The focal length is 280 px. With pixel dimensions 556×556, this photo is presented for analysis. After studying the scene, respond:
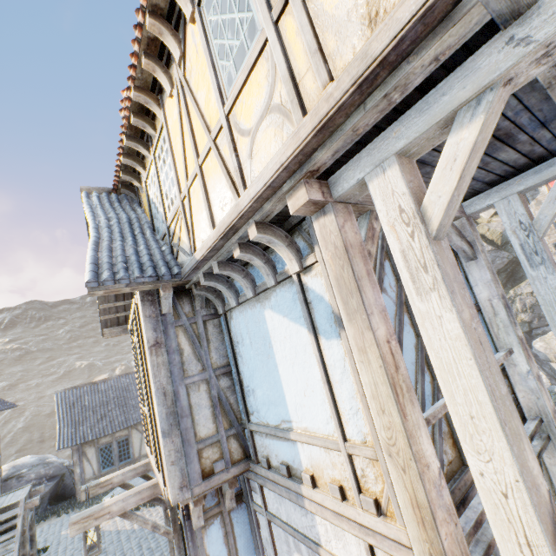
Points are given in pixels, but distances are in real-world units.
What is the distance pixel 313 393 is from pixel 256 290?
1.43m

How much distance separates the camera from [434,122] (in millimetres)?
1634

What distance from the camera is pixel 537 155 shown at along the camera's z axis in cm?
304

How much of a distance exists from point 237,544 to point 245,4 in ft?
22.3

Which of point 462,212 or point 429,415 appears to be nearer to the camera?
point 429,415

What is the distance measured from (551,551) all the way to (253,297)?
122 inches

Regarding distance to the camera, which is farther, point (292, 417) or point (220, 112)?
point (292, 417)

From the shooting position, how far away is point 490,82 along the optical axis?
1410 millimetres

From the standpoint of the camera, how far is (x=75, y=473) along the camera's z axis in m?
15.0

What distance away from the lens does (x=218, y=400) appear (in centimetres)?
432

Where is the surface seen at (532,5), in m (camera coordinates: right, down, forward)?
(1.15, -1.23, 1.26)

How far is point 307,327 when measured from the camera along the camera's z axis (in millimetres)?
2896

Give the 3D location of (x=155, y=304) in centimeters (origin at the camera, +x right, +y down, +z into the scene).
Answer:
(-192, 41, 434)

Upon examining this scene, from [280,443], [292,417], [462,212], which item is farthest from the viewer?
[462,212]

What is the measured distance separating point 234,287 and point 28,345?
100991mm

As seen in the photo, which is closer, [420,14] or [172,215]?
[420,14]

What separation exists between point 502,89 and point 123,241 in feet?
16.5

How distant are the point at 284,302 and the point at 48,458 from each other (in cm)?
2247

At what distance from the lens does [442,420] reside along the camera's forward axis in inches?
110

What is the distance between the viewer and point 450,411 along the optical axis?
1.69 meters

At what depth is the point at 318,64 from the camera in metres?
1.72

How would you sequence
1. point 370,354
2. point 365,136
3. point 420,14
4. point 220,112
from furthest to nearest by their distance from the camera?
point 220,112 > point 370,354 > point 365,136 > point 420,14

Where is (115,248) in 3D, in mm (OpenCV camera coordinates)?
(-2568, -461, 4406)
